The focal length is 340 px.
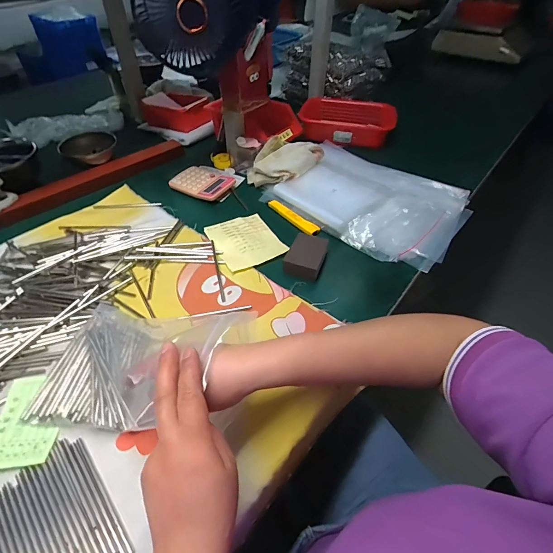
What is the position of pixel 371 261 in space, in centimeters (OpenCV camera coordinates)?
(14.5, -2.2, 51.2)

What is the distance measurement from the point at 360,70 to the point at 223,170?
45.9cm

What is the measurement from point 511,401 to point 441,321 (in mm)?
96

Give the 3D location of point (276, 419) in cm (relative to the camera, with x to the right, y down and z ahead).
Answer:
(0.0, 15.0, 35.3)

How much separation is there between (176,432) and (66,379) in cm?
19.9

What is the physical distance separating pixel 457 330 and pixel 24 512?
42.9 cm

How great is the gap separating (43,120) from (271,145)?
528 millimetres

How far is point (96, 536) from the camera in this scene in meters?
0.287

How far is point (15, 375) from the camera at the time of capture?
38.6 cm

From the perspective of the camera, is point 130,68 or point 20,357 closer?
point 20,357

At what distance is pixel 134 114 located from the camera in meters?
0.839

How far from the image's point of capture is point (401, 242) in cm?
52.6

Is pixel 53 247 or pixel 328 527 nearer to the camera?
pixel 328 527

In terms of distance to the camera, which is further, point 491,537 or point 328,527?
point 328,527

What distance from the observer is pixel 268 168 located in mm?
624

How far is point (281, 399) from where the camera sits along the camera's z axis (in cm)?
36.0

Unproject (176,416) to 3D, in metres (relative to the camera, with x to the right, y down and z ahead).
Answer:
(-0.075, 0.105, 0.251)

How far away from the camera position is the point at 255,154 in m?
0.656

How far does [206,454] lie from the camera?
0.241 metres

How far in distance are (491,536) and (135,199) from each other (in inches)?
25.55

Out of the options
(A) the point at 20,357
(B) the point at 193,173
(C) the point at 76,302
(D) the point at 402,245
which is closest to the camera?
(A) the point at 20,357

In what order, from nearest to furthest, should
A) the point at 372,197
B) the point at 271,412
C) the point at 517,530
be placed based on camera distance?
the point at 517,530 < the point at 271,412 < the point at 372,197

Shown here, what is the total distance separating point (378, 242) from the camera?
52.7 centimetres
